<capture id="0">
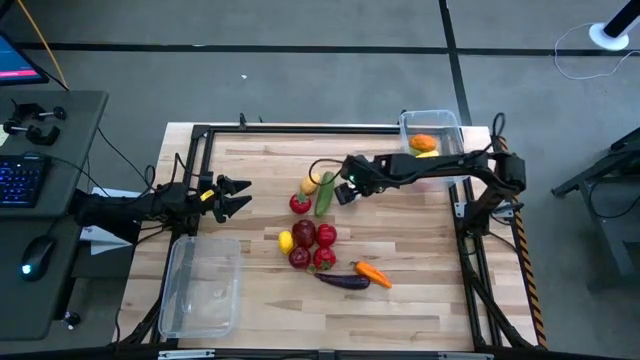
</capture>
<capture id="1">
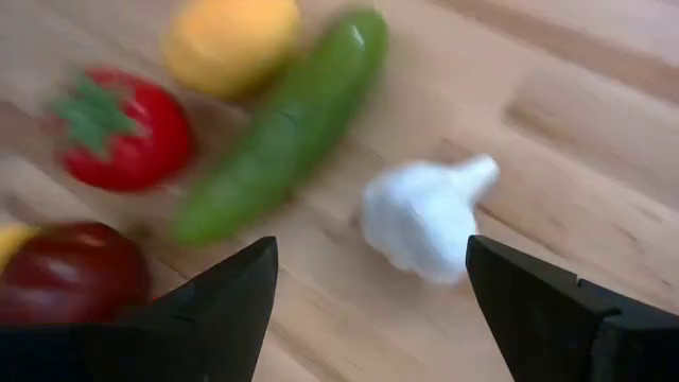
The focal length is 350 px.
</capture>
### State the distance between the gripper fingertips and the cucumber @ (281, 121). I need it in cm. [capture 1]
10

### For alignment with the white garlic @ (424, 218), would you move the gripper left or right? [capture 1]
right

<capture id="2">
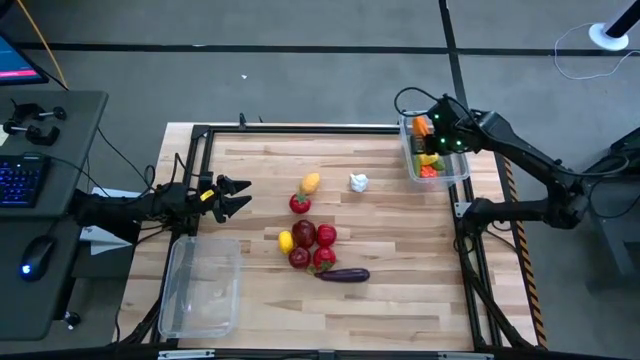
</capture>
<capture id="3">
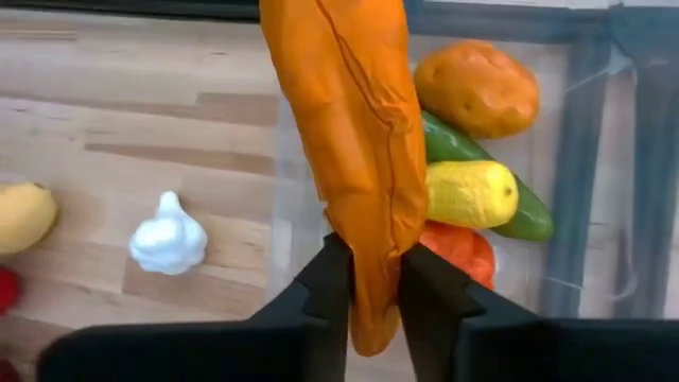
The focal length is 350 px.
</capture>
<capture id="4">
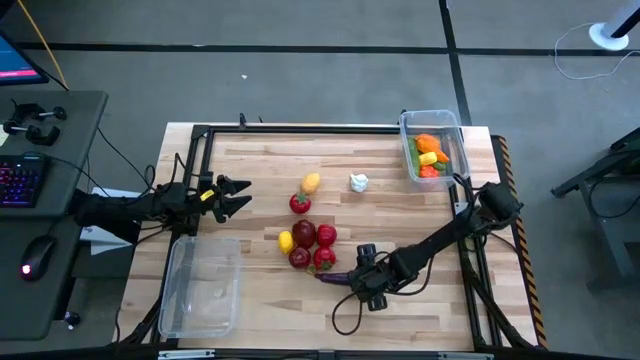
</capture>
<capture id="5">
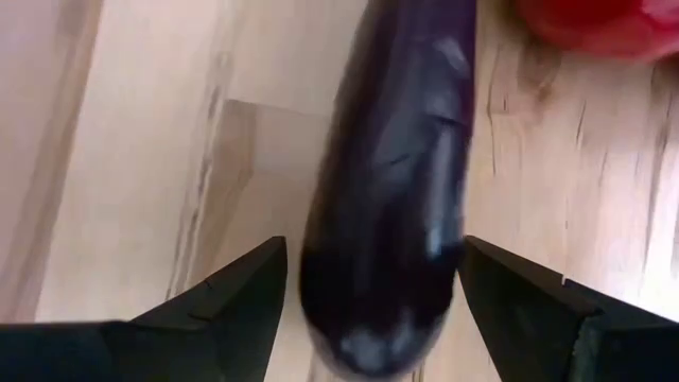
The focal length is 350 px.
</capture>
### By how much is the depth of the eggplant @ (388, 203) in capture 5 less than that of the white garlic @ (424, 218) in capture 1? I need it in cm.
5

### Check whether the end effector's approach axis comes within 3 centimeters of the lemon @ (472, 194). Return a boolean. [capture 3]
false

